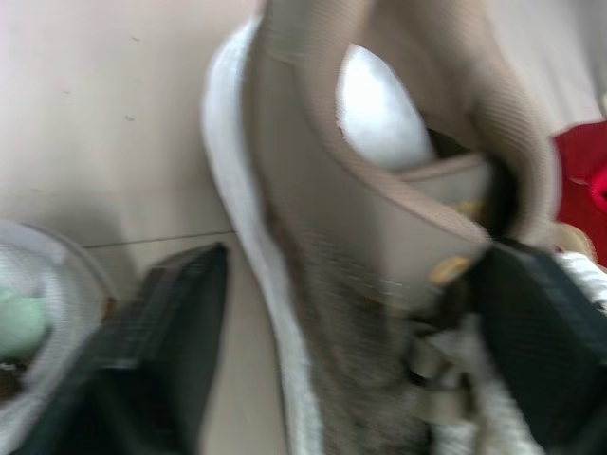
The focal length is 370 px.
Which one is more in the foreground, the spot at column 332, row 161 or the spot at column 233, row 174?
the spot at column 332, row 161
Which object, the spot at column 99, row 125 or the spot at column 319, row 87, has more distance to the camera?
the spot at column 99, row 125
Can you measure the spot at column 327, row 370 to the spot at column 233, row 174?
around 6.3 centimetres
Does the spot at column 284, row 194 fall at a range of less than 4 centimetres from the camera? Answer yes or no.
no
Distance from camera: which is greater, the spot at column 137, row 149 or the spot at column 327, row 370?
the spot at column 137, row 149
